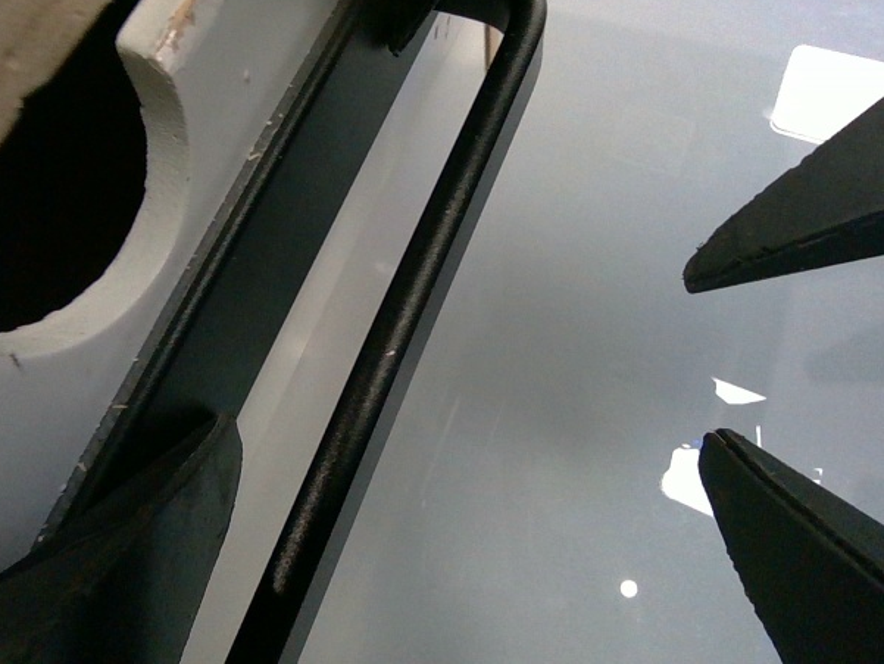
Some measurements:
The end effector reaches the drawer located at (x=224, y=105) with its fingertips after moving 36 mm left, 54 mm up and 13 mm forward.
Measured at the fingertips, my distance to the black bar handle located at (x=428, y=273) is 31 mm.
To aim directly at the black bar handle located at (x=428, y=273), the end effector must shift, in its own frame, up.
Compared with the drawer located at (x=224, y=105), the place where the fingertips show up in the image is lower.
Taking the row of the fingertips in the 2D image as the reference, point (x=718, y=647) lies below it.
